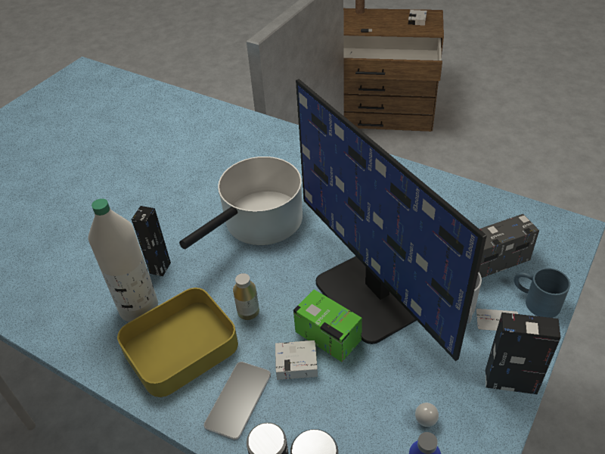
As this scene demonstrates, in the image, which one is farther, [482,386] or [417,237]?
[482,386]

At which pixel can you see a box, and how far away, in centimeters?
(151, 240), 136.5 centimeters

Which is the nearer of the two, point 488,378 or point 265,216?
point 488,378

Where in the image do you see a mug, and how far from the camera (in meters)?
(541,298), 1.283 meters

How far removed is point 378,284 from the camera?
1.332 m

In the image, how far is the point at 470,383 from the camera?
3.990ft

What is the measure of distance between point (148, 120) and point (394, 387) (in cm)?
113.7

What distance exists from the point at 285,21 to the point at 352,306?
3.799 ft

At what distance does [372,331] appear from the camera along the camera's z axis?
1.302m

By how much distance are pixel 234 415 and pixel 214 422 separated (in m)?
0.040

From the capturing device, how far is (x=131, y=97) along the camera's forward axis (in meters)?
2.000

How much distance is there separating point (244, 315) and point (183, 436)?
28.3 cm

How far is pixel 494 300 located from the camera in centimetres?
135.6

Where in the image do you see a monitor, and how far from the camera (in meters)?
(386, 232), 1.183 meters

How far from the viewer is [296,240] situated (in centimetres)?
151.1

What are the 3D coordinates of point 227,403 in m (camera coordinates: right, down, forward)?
(-0.145, 0.339, 1.201)

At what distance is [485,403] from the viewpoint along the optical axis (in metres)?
1.184

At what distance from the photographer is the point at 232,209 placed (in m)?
1.433

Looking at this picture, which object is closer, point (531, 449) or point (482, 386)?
point (482, 386)

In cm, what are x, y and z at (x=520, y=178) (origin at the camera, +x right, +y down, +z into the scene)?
(97.3, -21.8, 278.8)
